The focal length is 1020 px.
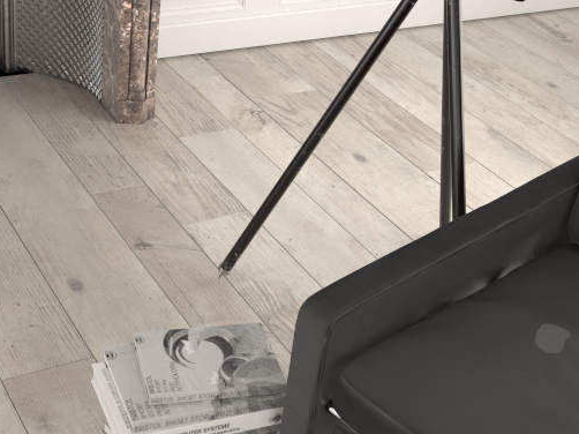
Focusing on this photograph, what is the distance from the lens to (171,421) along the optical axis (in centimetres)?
170

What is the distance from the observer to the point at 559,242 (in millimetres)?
2121

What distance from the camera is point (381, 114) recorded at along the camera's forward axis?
3.59 metres

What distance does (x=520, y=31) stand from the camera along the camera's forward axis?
447cm

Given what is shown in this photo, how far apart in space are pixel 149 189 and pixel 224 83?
2.68ft

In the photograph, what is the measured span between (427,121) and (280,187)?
1.27 metres

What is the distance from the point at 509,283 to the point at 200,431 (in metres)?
0.63

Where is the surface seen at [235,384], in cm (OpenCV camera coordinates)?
(-9, 29, 175)

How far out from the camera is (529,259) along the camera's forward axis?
6.72ft

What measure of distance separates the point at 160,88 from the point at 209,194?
28.4 inches

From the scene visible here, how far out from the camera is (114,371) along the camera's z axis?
5.81ft

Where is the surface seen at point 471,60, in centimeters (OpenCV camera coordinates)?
(72, -62, 412)

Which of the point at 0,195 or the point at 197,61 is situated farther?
the point at 197,61

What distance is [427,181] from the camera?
3216 millimetres

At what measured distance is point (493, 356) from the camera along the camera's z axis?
1.65 m

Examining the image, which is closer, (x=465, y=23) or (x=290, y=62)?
(x=290, y=62)

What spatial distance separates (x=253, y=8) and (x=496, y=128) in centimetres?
102

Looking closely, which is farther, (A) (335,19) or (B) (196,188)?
(A) (335,19)

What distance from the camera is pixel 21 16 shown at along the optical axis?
11.3 ft

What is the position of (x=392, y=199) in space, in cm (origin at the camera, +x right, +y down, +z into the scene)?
(31, -5, 310)

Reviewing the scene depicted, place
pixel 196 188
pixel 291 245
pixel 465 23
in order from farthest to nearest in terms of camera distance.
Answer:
pixel 465 23 → pixel 196 188 → pixel 291 245

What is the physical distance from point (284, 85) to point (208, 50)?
0.36 meters

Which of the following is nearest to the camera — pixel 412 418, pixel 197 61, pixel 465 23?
pixel 412 418
